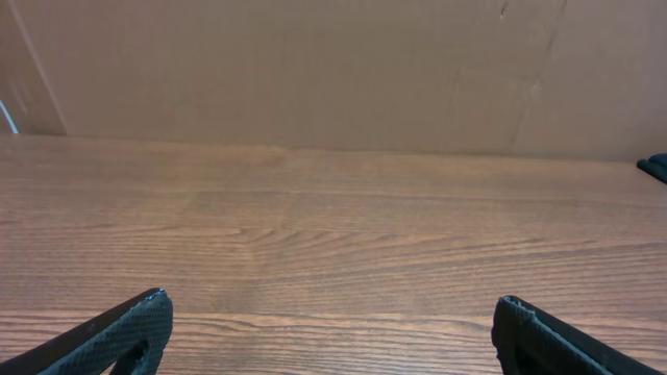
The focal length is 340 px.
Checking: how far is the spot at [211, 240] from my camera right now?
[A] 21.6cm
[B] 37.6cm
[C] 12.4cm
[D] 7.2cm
[B] 37.6cm
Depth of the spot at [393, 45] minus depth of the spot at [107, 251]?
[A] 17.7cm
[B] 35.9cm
[A] 17.7cm
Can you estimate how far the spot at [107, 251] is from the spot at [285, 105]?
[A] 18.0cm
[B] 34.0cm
[B] 34.0cm
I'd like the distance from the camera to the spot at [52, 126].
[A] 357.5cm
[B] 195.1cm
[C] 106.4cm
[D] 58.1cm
[D] 58.1cm
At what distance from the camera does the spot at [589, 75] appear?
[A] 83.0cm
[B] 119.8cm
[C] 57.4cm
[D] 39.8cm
[C] 57.4cm
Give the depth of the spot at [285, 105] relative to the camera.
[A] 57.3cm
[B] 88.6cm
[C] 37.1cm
[A] 57.3cm
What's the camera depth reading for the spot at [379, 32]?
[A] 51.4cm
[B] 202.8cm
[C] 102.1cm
[A] 51.4cm
